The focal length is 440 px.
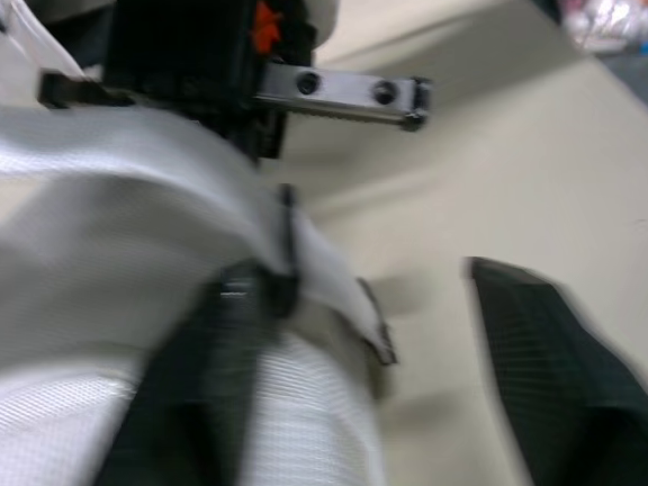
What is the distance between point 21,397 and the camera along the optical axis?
0.088 metres

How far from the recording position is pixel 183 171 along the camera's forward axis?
0.240 feet

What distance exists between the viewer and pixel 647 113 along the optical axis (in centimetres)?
16.2

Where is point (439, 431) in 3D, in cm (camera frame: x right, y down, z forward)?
(3.1, 5.0, 11.7)

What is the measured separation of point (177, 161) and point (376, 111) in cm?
5.9

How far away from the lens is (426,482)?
0.110 meters

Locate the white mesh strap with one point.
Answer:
[138,226]

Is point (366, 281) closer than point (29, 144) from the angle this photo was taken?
No

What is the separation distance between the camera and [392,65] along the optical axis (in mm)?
222

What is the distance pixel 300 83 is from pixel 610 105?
0.130 meters

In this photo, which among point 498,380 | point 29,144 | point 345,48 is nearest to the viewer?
point 29,144

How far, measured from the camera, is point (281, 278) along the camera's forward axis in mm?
90

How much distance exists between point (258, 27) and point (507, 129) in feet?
0.368

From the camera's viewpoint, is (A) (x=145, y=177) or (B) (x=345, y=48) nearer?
(A) (x=145, y=177)

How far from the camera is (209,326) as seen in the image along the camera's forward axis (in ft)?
0.239

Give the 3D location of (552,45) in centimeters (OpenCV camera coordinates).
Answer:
(10.5, -9.0, 19.8)

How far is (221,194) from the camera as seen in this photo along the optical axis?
77 millimetres

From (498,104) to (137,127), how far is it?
159 mm
